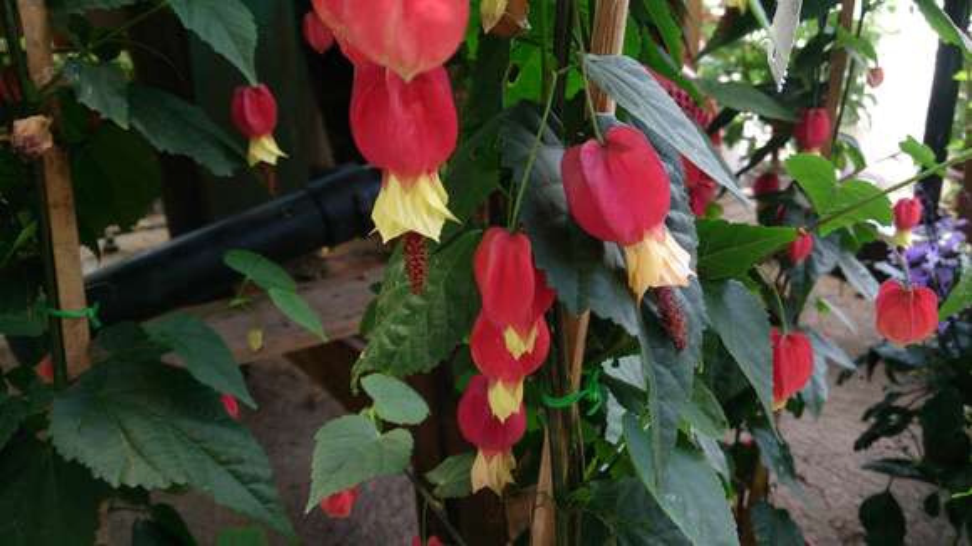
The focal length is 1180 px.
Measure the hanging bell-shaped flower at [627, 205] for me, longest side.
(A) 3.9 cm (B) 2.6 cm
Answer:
A
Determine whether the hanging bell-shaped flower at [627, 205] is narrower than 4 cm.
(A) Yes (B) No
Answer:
A
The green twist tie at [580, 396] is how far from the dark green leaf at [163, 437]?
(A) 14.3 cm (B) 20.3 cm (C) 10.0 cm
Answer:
A
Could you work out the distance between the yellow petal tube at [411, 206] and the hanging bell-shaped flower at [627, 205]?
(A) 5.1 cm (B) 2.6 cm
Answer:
A
